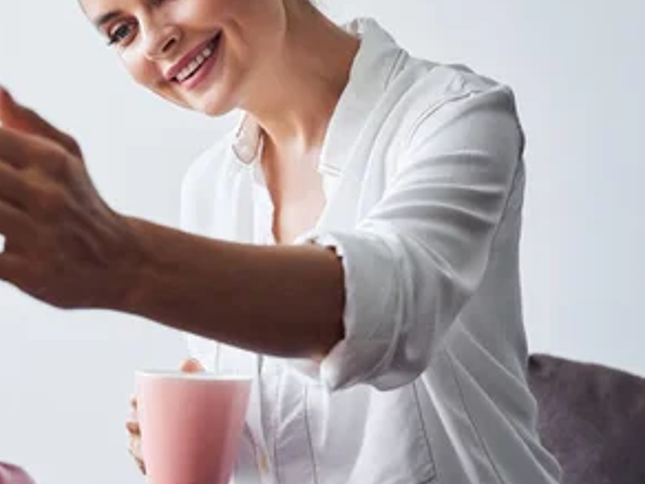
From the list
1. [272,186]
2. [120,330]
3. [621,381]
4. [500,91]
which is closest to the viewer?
[500,91]

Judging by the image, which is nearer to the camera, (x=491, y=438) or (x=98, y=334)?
(x=491, y=438)

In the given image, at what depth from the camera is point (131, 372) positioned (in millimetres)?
2189

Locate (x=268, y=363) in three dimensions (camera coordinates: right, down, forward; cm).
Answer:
(-5, 12, 132)

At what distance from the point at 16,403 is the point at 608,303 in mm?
987

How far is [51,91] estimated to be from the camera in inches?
87.3

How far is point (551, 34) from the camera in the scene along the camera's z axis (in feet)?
6.46

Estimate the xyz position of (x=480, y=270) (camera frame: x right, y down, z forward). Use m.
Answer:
(0.12, 0.02, 1.04)

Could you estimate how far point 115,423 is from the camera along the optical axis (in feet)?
7.19

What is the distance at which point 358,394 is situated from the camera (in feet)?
4.08

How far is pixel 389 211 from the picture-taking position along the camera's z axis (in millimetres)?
1010

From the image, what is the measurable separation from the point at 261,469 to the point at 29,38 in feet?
3.88

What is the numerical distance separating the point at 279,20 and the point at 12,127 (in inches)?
24.3

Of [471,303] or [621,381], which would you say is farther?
[621,381]

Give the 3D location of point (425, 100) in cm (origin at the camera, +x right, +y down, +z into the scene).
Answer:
(9, -13, 123)

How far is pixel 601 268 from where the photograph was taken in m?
1.96

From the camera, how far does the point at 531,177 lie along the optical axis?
1.98 metres

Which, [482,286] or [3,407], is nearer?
[482,286]

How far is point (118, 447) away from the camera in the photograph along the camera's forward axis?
2188mm

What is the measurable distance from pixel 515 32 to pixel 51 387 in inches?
37.4

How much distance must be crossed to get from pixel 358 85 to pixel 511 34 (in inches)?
28.4

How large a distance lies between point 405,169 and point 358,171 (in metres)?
0.18

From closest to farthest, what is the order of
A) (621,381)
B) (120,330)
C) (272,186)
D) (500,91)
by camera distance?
(500,91) < (272,186) < (621,381) < (120,330)
